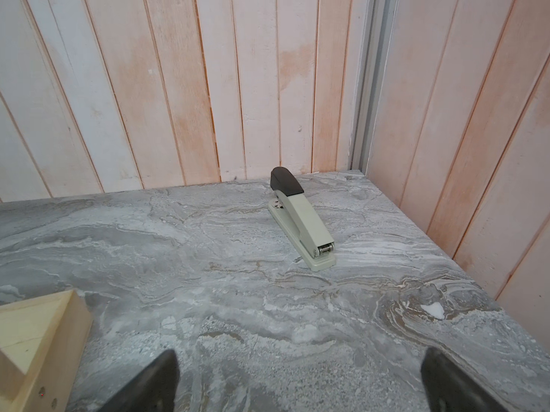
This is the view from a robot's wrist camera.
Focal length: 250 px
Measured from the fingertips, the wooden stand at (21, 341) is 0.248 m away.
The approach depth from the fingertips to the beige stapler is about 0.225 m.
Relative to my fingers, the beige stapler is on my left.
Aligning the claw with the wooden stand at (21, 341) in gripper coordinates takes 0.223 m left and 0.081 m down.
